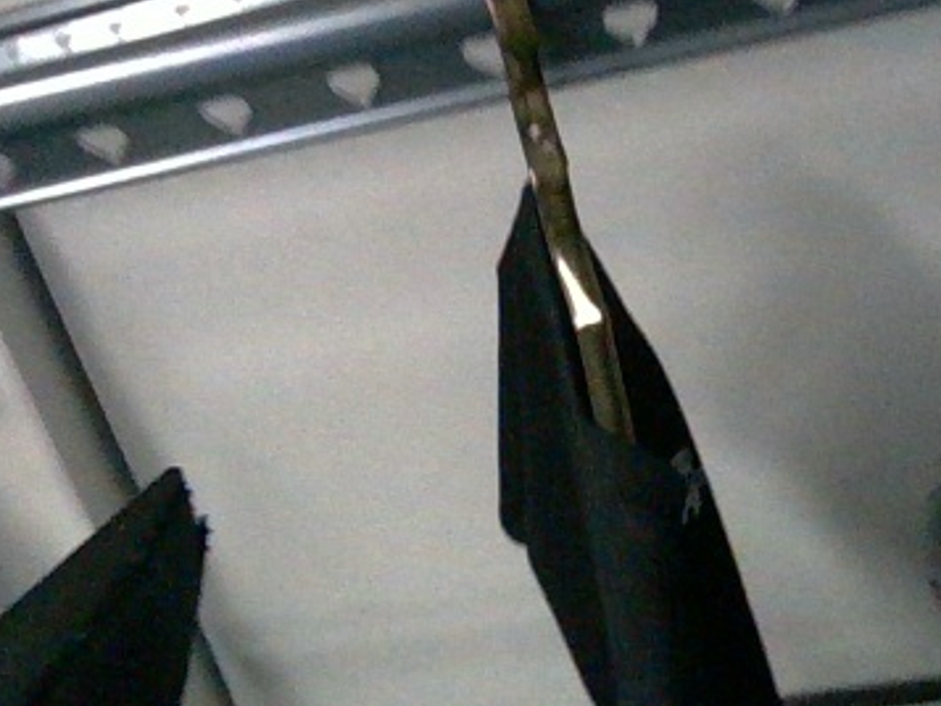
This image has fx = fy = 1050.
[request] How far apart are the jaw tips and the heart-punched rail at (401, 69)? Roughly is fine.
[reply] Measured from the fingertips, the heart-punched rail at (401, 69) is 27 centimetres away.
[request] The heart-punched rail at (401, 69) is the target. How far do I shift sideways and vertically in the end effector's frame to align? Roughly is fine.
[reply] Aligning the claw with the heart-punched rail at (401, 69) in the gripper frame takes 3 centimetres left and 6 centimetres down.
